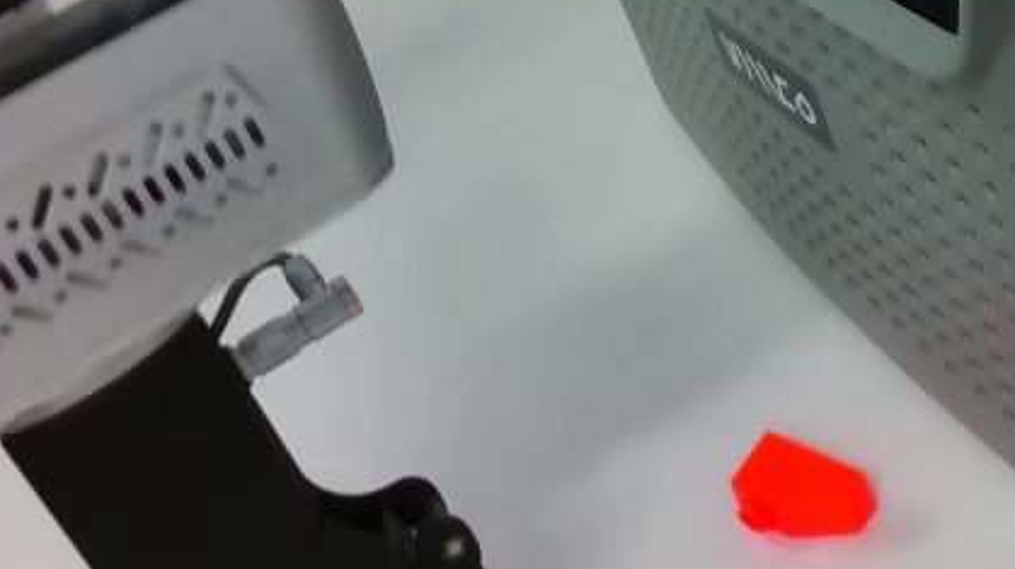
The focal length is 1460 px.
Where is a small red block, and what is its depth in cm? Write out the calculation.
Pixel: (798, 490)
Endpoints: (739, 470), (866, 526)
Span in the image = sqrt((866 - 739)^2 + (526 - 470)^2) = 139 px
Real span: about 3.5 cm
Distance = focal length * real span / span in the image = 1460 * 3.5 / 139 = 36.8 cm
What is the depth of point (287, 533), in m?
0.275
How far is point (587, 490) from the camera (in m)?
0.417
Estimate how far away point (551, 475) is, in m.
0.425
